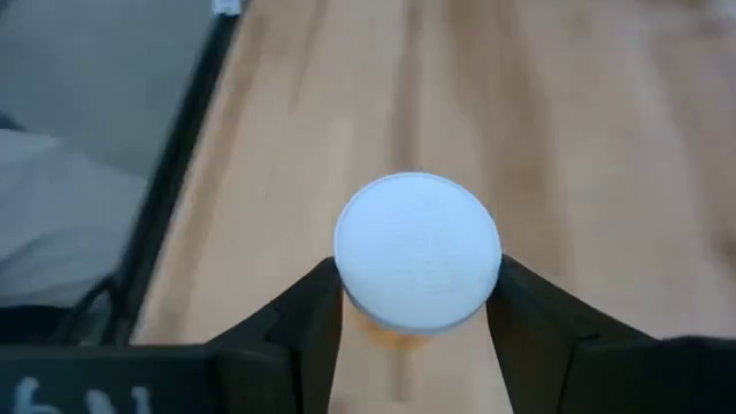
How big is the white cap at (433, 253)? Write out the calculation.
Real size ≈ 4.2 cm
Edges: (335, 253), (500, 253)
Apparent size = 500 - 335 = 165 px
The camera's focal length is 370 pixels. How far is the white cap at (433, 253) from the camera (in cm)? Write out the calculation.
Depth = focal length · real size / apparent size = 370 · 4.2 / 165 = 9.4 cm
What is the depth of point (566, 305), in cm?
7.3
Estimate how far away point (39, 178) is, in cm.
49.0
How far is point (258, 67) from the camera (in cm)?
27.4
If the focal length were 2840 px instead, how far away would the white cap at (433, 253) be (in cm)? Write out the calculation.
Depth = focal length · real size / apparent size = 2840 · 4.2 / 165 = 72.3 cm
